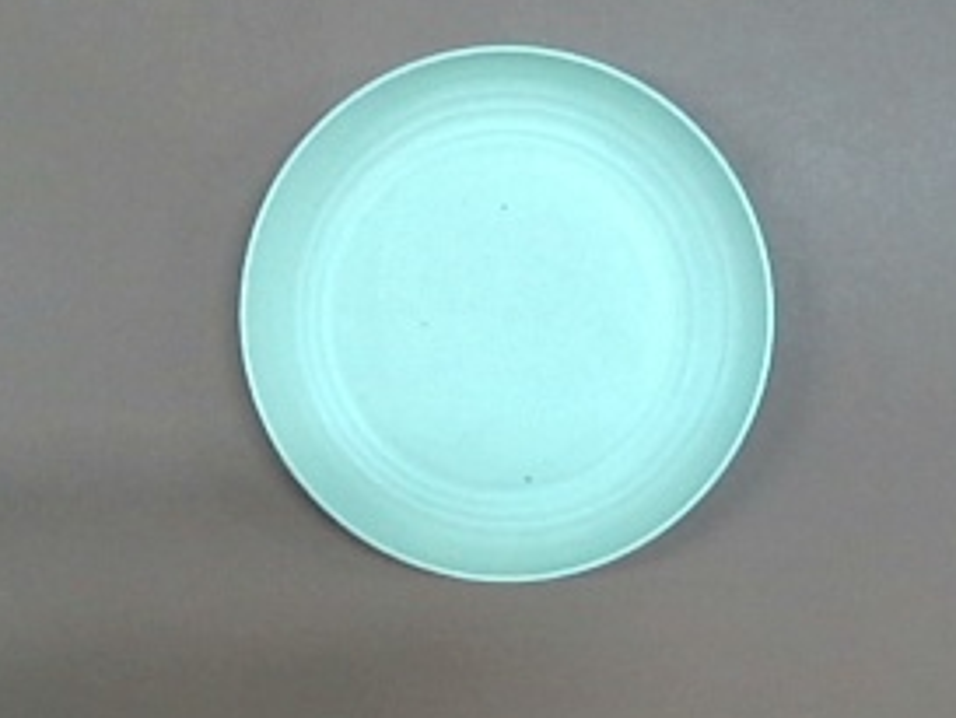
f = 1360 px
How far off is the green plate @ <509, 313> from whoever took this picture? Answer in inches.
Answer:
About 23.1 in from the camera.
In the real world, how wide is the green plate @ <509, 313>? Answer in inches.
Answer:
8.8 in, roughly.
